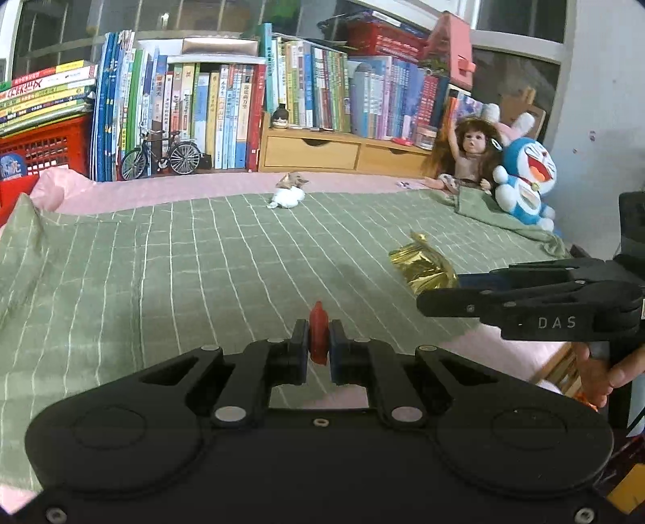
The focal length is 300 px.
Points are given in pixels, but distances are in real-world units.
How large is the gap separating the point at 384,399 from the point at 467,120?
0.83m

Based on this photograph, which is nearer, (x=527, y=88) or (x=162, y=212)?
(x=162, y=212)

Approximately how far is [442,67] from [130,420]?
987mm

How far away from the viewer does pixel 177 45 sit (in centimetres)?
44.7

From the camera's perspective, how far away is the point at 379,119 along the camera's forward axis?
27.53 inches

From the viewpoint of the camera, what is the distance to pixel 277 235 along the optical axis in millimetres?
384

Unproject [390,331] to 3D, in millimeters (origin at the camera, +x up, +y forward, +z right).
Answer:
(-70, 271, 65)

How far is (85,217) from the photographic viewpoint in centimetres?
33.4

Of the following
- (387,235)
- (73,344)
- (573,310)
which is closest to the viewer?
(573,310)

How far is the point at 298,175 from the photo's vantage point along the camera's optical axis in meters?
0.52

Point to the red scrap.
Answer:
(317, 335)

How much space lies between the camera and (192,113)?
525 mm

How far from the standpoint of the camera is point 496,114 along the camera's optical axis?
0.73m

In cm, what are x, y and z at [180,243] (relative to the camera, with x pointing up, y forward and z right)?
(1.4, 32.9, -16.2)

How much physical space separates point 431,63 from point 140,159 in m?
0.85

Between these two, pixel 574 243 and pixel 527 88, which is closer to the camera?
pixel 574 243

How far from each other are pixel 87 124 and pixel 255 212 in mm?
372

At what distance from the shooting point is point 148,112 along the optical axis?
0.47m
